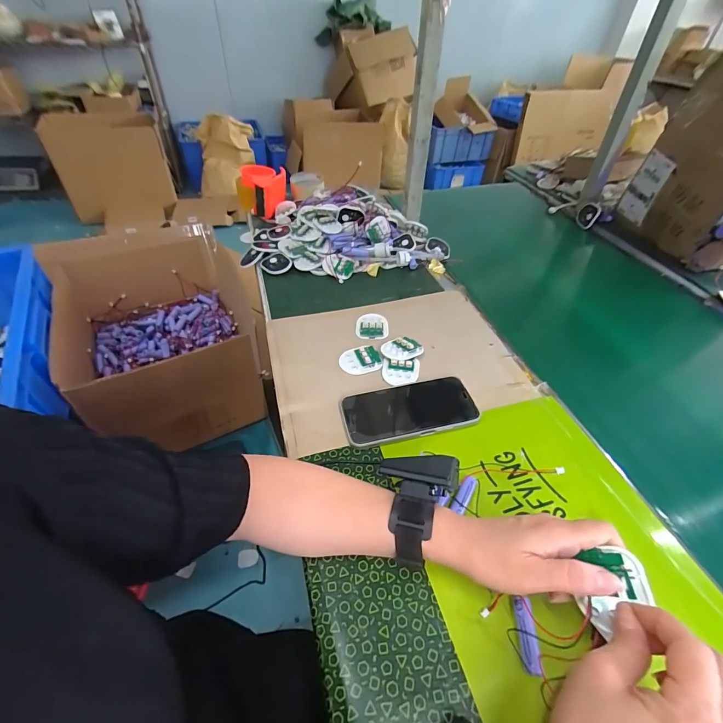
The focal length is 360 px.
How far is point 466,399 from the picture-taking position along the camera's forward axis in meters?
0.46

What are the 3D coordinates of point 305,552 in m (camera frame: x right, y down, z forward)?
(-0.049, 0.169, 0.320)

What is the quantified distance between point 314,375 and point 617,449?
810mm

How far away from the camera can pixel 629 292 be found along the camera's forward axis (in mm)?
809

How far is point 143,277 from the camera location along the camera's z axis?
2.680 feet

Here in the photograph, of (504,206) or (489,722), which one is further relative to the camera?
(504,206)

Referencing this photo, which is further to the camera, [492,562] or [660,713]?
[492,562]

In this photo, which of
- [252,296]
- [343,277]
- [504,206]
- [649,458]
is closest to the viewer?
[343,277]

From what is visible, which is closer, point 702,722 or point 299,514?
point 702,722

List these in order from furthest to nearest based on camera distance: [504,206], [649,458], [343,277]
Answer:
[504,206] → [649,458] → [343,277]

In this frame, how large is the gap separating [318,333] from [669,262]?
29.75 inches

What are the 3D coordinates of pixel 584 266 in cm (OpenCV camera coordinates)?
(55.6, -23.7, 90.9)

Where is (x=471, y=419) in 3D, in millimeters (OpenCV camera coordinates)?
(131, 69, 433)

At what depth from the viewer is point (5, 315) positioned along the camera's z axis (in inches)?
26.30

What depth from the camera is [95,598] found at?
200mm

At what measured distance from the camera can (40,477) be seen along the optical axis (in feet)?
0.64

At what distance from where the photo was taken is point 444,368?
51.6 cm

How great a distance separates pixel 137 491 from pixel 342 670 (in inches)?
8.07

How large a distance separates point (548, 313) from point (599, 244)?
0.25m

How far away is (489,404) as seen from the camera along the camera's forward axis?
46.8cm

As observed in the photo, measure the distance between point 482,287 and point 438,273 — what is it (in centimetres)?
54.5

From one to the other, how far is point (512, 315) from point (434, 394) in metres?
0.81

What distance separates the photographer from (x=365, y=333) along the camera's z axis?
55.3 cm
